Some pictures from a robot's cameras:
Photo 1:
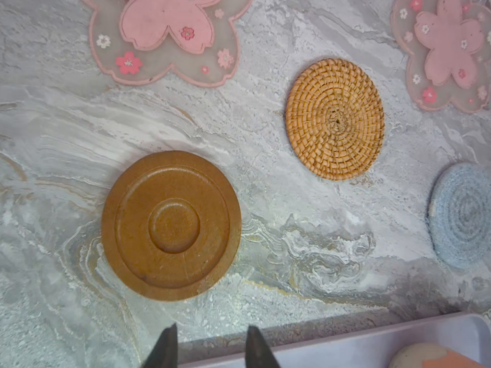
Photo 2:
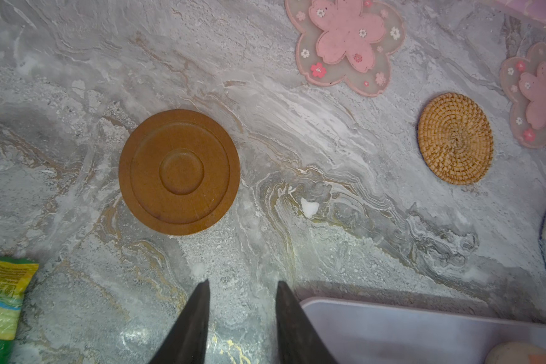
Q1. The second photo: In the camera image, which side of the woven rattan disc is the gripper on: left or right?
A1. Left.

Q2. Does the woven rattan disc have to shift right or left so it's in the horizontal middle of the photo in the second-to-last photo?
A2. Left.

